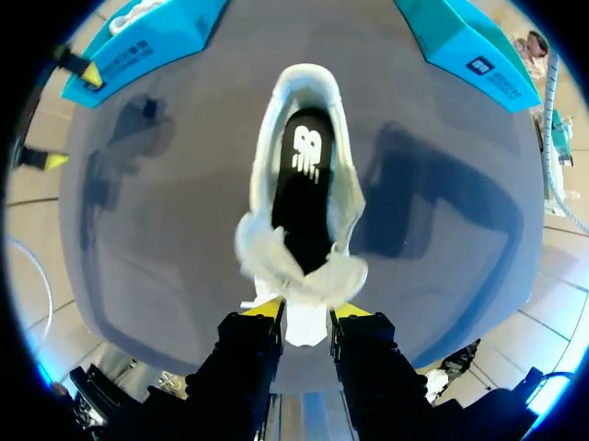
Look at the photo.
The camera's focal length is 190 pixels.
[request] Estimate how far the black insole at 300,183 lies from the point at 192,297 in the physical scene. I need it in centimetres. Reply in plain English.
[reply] The distance is about 22.9 centimeters.
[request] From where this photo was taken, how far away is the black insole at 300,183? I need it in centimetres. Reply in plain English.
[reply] Maybe 22.1 centimeters.
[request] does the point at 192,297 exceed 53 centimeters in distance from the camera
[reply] No.
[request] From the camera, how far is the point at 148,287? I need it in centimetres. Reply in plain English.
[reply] 23.5 centimeters.
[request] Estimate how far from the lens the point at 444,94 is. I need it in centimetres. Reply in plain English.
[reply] The camera is 22.3 centimeters from the point at 444,94.
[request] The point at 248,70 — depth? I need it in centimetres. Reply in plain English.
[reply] Somewhere near 20.5 centimeters.
